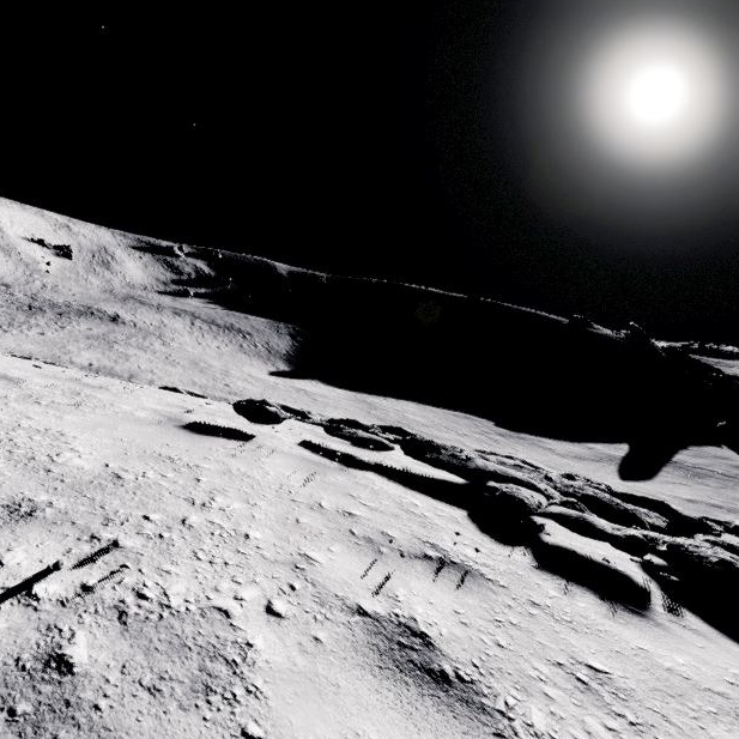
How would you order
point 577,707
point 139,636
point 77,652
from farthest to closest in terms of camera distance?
point 577,707, point 139,636, point 77,652

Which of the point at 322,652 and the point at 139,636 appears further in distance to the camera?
the point at 322,652

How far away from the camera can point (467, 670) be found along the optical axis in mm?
1590

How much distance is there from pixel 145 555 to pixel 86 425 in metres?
2.48

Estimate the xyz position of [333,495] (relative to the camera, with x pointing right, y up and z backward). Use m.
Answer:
(-0.33, -1.14, -3.44)

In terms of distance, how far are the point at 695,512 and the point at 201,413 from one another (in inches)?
1562

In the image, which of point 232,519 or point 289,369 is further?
point 289,369

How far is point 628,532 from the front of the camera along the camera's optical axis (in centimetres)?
346

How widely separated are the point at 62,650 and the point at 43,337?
177 ft

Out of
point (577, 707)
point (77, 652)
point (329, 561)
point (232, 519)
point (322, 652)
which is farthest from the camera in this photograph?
point (232, 519)

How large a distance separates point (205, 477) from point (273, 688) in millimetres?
1968

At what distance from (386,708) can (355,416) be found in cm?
4022

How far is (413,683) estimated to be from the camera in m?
1.44

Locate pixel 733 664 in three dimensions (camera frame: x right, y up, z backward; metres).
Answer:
(2.21, -1.80, -2.33)

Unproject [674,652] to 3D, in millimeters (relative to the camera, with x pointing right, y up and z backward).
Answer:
(1801, -1674, -2264)

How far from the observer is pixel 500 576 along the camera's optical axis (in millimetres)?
2653

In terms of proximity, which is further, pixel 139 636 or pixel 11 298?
pixel 11 298

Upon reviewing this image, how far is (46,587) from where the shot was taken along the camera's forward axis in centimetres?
137

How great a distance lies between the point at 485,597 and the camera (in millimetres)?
2273

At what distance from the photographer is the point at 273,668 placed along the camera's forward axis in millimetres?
1313

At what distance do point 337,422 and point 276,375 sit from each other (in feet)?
176

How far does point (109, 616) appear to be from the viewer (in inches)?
52.3

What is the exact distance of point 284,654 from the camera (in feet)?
4.55
